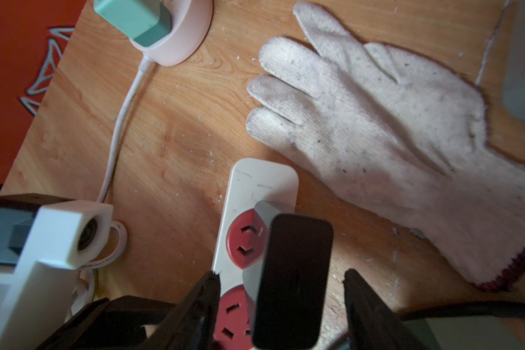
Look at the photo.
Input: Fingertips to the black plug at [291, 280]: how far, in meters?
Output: 0.025 m
